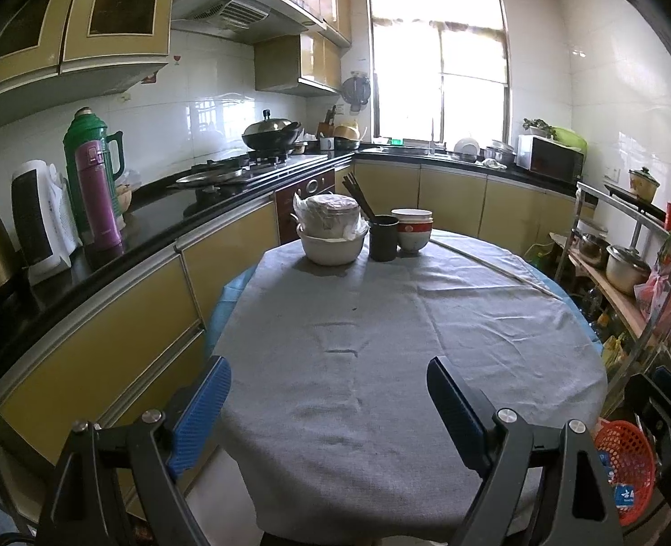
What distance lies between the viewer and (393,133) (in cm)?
207.7

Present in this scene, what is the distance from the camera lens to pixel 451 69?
63.56 inches

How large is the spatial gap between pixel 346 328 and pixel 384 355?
92mm

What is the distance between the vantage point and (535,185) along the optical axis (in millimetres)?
1342

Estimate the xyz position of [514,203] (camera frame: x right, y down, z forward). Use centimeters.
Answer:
(112.0, -44.5, 143.2)

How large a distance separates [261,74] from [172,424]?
6.112ft

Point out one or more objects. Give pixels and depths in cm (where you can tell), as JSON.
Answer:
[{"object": "shelf rack", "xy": [625, 306]}, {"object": "black chopstick holder", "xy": [384, 238], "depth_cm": 69.2}, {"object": "red mesh trash basket", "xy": [627, 470]}, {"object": "counter", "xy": [102, 254], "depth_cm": 40.9}, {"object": "grey cloth", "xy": [395, 335], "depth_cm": 46.9}, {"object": "long thin stick", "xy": [493, 267], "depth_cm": 68.5}]

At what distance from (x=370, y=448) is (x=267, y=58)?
6.184 feet

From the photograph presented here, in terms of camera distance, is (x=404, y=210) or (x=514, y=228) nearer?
(x=404, y=210)

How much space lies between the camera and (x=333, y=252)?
65.5cm

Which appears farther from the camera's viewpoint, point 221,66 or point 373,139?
point 373,139

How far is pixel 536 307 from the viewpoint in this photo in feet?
1.705

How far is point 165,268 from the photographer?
20.42 inches

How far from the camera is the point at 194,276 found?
610 mm

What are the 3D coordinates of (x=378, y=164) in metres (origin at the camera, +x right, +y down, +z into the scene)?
(0.275, -0.685, 1.649)

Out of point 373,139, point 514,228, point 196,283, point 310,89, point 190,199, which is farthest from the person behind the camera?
point 373,139

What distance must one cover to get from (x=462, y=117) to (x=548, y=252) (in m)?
1.229

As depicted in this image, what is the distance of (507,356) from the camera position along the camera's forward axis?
40.6 centimetres
